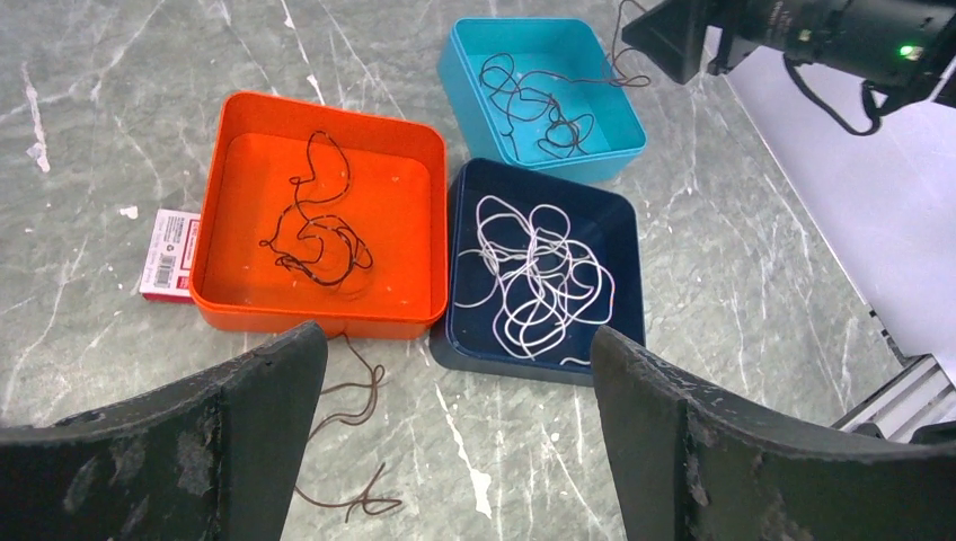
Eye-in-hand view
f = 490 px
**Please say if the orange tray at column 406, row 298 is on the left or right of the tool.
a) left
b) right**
a

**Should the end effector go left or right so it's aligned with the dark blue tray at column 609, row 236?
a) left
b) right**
b

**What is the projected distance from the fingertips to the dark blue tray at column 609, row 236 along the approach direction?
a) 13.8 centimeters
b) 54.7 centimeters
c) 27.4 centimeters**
c

